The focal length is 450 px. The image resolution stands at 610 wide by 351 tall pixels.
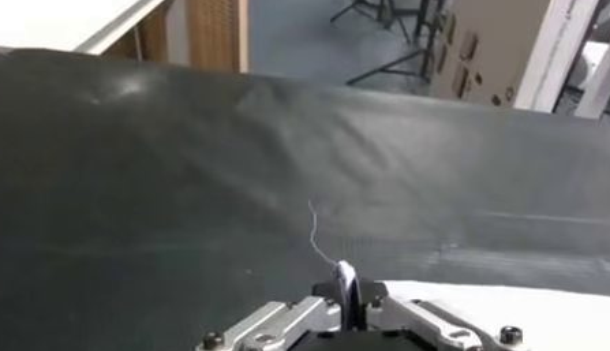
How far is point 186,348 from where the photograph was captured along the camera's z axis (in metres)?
0.194

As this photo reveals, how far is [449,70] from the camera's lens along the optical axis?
1.659 m

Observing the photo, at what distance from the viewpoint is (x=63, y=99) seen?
0.350 metres

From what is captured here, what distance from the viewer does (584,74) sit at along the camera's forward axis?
2401 mm

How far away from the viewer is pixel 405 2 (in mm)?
3387

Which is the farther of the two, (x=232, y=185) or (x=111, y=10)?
(x=111, y=10)

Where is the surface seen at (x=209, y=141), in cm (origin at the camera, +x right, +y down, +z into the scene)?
(-6.7, -2.4, 32.3)

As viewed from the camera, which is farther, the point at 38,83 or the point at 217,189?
the point at 38,83

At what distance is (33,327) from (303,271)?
123 millimetres

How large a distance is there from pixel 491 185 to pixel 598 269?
0.086 metres

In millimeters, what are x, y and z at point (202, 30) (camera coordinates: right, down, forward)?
(-213, -302, 954)

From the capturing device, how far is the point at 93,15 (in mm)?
536

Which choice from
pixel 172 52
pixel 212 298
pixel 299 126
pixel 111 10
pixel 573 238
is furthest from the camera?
pixel 172 52

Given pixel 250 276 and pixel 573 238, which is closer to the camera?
pixel 250 276

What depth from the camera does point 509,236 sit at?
0.269 metres

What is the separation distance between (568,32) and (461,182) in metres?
0.949

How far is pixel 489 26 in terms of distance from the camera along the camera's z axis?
131.5 cm

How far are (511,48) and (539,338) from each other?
1138mm

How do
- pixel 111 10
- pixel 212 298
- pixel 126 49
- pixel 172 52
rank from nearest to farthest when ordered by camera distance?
pixel 212 298 → pixel 111 10 → pixel 172 52 → pixel 126 49

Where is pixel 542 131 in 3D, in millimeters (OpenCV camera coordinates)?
(208, -38, 379)

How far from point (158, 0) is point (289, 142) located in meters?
0.554

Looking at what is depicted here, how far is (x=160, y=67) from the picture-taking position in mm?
408

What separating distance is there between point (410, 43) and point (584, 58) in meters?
1.034
